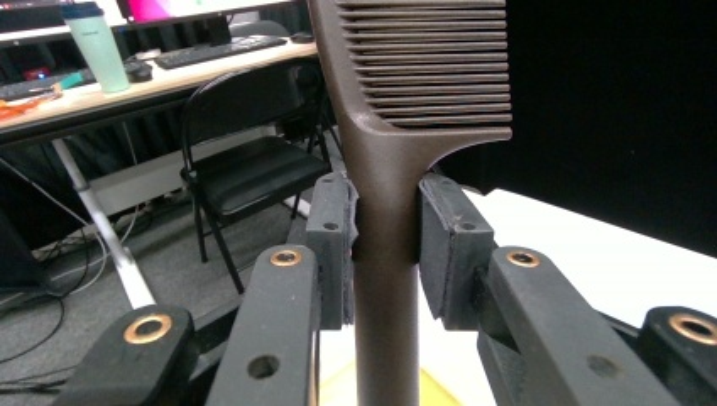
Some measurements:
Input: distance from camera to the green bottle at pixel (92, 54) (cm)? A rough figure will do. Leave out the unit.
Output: 87
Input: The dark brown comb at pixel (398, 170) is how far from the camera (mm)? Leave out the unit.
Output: 98
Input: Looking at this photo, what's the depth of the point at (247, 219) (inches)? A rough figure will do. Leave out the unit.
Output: 67
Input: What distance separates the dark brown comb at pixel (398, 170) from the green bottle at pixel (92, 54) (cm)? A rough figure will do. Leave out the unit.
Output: 107
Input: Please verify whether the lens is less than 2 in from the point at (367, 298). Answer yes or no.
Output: no
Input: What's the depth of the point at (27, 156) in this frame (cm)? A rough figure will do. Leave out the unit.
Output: 135
